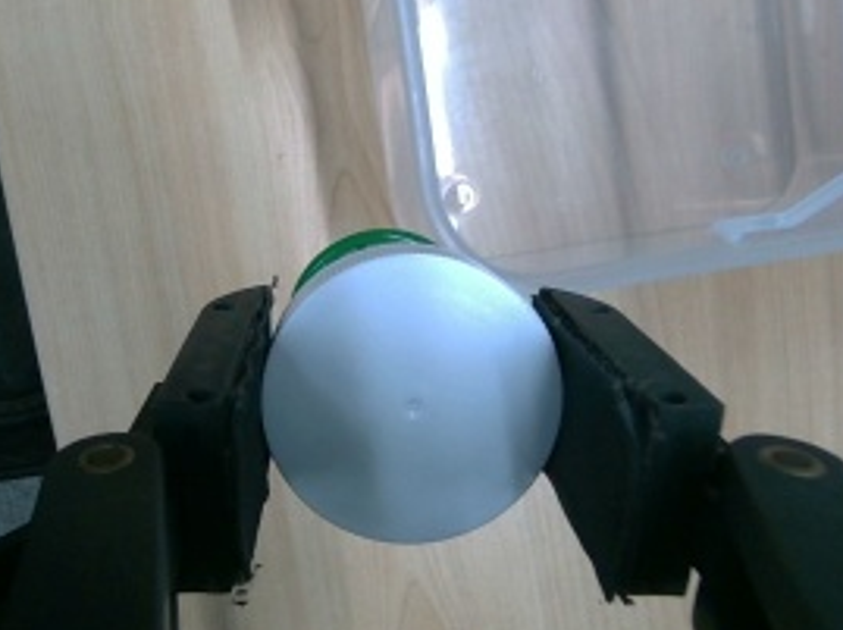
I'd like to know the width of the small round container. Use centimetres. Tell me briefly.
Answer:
Close to 3.9 cm.
